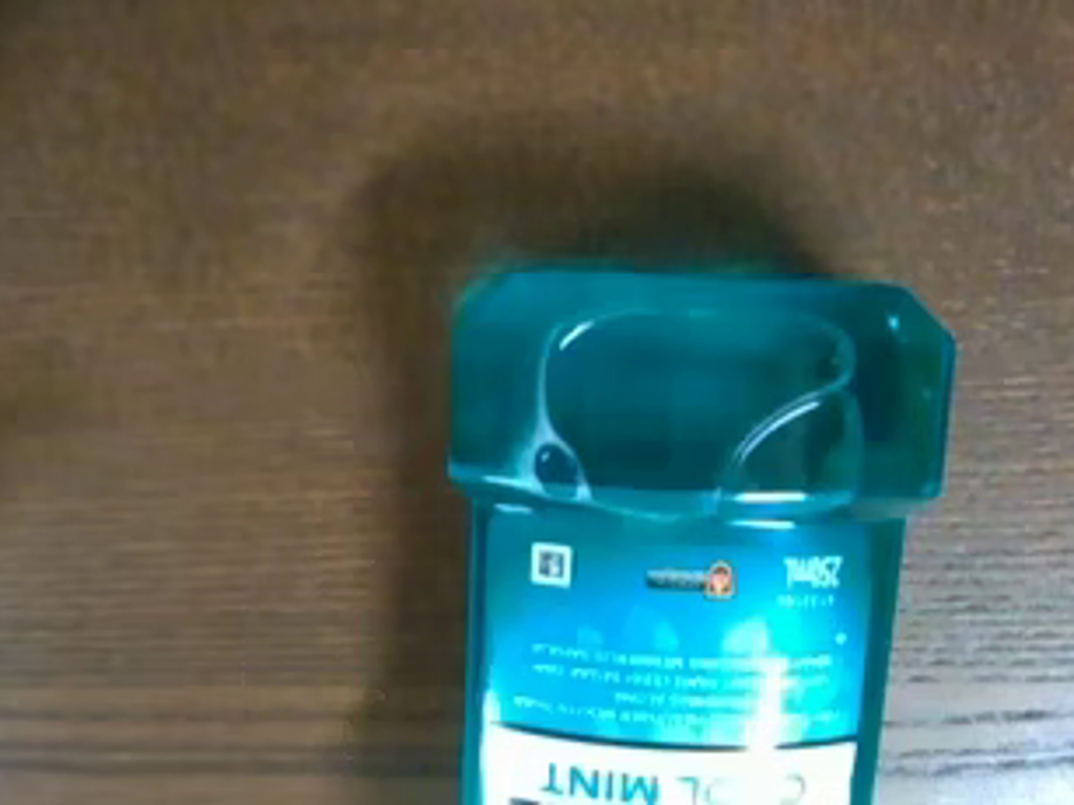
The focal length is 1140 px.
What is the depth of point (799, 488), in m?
0.164
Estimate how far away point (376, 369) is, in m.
0.202
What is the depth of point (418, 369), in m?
0.202
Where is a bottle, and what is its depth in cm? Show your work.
Pixel: (694, 414)
Opposite edges: (470, 672), (883, 684)
Apparent size = √((883 - 470)² + (684 - 672)²) = 413 px
Physical size ≈ 6.5 cm
Distance from the camera = focal length · physical size / apparent size = 1140 · 6.5 / 413 = 17.9 cm
